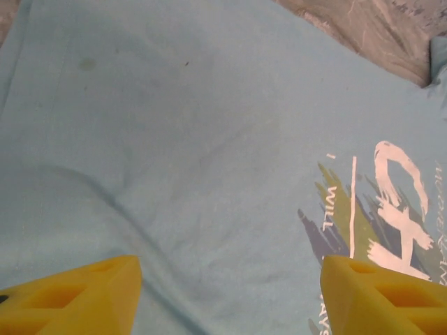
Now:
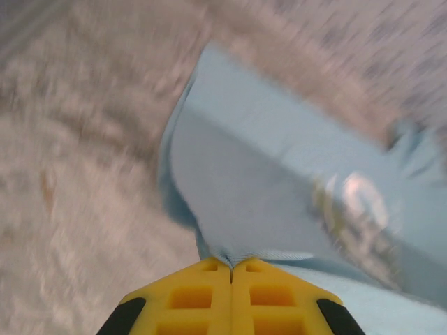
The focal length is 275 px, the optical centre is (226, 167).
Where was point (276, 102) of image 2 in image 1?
[246, 32]
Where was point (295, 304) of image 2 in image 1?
on the gripper
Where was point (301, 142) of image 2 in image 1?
[297, 107]
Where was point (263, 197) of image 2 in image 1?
[238, 238]
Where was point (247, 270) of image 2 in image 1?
on the gripper
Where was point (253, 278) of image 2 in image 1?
on the gripper
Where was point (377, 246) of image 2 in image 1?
[414, 254]
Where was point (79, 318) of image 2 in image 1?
out of view
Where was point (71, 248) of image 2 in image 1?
out of view
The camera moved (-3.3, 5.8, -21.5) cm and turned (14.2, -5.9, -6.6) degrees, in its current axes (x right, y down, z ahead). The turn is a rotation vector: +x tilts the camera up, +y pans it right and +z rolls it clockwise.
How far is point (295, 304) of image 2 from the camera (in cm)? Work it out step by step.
Same point in image 1: it moves with the camera, so can't triangulate
Depth by eye ≈ 6.3 cm
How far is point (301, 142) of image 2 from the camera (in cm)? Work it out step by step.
Same point in image 1: (297, 107)
Lens distortion: small
Corrected for the turn = (297, 107) rotated by (-14.2, 5.9, 6.6) degrees = (329, 185)
Shift in y = 185 − 142 = 43 px
Pixels from centre = 185 − 167 = 18 px
Depth = (focal length × move down − pixels from centre × move ahead) ÷ shift = (275 × 5.8 − 18 × (-21.5)) ÷ 43 = (1595 − (-387)) ÷ 43 = 1982 ÷ 43 = 46.1 cm
